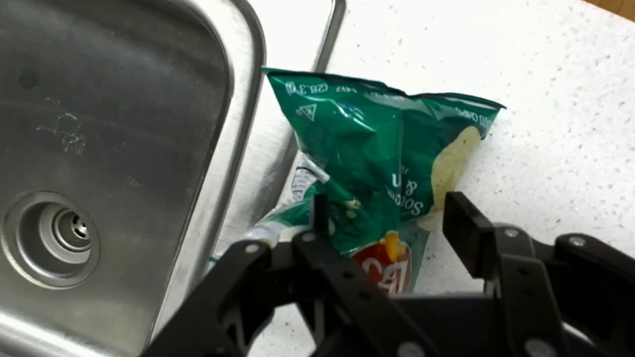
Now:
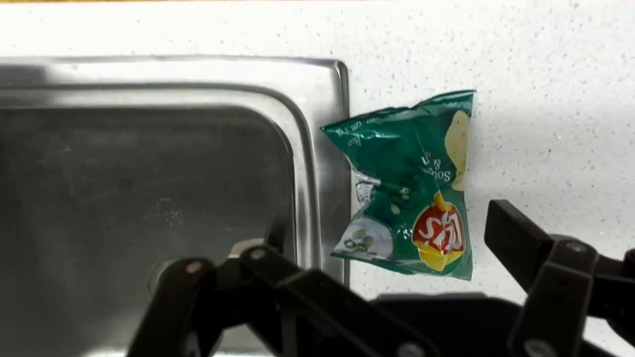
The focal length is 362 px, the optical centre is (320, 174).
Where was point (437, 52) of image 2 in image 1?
[468, 33]
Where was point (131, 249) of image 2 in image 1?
[3, 162]
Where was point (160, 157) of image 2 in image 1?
[86, 62]
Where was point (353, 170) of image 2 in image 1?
[299, 148]
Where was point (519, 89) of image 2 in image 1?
[551, 124]
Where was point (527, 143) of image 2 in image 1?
[534, 200]
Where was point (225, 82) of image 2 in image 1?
out of view
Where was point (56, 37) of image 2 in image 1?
out of view
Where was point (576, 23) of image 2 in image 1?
out of view
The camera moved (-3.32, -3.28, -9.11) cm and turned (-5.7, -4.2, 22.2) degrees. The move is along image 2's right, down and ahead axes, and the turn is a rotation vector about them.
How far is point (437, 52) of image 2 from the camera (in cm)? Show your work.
Same point in image 1: (468, 33)
Lens distortion: small
Corrected for the turn = (468, 33) rotated by (5.7, 4.2, -22.2) degrees = (430, -70)
Shift in y = -70 - 52 = -122 px
Pixels from centre = -70 - 174 = -244 px
Depth = (focal length * move down - pixels from centre * move ahead) / shift = (362 * (-3.28) - (-244) * (-9.11)) / (-122) = (-1187.36 - 2222.84) / (-122) = -3410.2 / (-122) = 28.0 cm
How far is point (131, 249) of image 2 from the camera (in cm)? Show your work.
Same point in image 1: (3, 162)
Lens distortion: small
Corrected for the turn = (3, 162) rotated by (5.7, 4.2, -22.2) degrees = (60, 237)
Shift in x = 60 - 131 = -71 px
Pixels from centre = 60 - 320 = -260 px
Depth = (focal length * move right - pixels from centre * move ahead) / shift = (362 * (-3.32) - (-260) * (-9.11)) / (-71) = (-1201.84 - 2368.6) / (-71) = -3570.44 / (-71) = 50.3 cm
